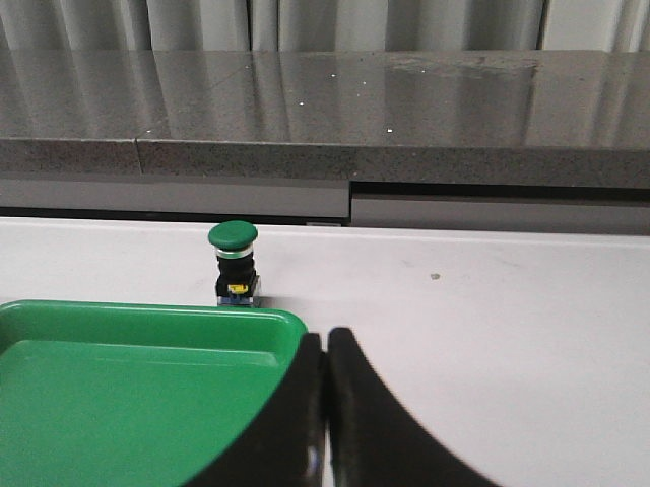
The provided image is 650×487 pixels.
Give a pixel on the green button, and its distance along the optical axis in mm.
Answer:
(233, 260), 382 mm

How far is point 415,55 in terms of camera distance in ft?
3.156

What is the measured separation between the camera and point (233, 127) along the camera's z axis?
560 mm

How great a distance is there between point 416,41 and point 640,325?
36.47 inches

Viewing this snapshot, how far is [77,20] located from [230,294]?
1.087 meters

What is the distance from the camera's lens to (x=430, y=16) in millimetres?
1138

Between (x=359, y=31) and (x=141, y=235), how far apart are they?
0.798m

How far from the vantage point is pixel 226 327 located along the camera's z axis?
376 millimetres

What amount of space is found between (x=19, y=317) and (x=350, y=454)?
402 millimetres

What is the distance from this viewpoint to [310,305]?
42.8 cm

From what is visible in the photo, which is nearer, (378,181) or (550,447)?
(550,447)

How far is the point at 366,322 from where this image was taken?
407 millimetres

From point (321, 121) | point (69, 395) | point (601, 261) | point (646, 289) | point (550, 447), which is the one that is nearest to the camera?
point (550, 447)

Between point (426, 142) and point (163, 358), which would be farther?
point (426, 142)

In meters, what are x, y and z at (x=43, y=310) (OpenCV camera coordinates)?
(-0.215, 0.061, 0.390)

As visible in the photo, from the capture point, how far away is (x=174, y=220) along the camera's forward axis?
58.5cm

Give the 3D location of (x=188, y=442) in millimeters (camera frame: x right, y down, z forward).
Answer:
(-81, 128, 305)

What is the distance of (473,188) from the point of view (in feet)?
1.751
